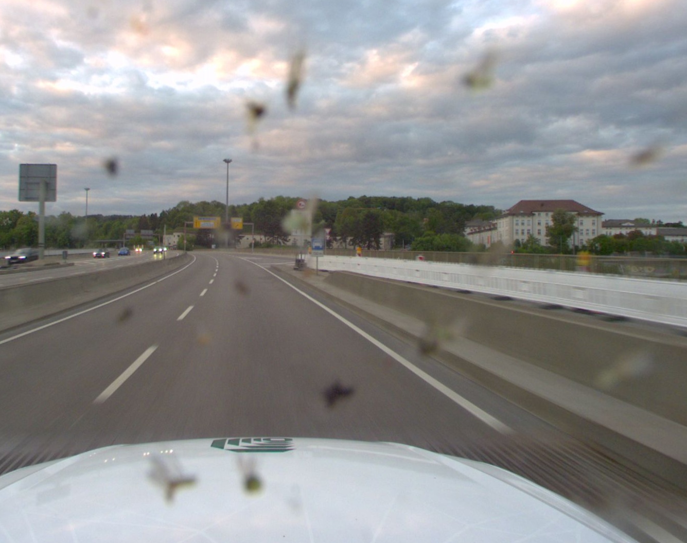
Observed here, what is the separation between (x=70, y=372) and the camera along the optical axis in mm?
5972

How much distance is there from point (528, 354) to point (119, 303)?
11798mm

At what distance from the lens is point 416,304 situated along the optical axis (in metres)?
10.3

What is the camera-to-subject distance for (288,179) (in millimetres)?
30141

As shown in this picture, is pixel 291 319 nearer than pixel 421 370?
No

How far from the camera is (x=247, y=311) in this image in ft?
41.2

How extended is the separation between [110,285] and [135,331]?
449 inches

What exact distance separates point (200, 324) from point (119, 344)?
2.42m

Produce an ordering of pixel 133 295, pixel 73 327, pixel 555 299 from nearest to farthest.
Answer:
pixel 73 327 → pixel 555 299 → pixel 133 295

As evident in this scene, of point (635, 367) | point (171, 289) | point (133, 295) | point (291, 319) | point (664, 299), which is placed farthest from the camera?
point (171, 289)

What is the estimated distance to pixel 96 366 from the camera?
6.30 m

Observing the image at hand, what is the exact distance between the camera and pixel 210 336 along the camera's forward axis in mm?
8751

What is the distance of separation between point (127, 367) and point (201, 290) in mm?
13153

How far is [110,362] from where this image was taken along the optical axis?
6569 millimetres

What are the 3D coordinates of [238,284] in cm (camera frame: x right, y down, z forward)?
(-488, 60, 2223)

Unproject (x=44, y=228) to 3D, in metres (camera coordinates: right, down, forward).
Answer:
(-23.49, -3.25, 35.44)

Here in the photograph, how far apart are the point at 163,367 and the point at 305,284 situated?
1495cm

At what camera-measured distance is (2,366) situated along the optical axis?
6.13m

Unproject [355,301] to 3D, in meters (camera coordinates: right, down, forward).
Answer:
(0.20, 0.75, 12.93)

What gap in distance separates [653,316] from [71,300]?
1483 cm

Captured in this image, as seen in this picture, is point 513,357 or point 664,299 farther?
point 664,299

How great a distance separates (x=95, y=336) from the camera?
8.59 metres

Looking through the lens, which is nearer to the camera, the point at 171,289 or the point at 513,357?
the point at 513,357
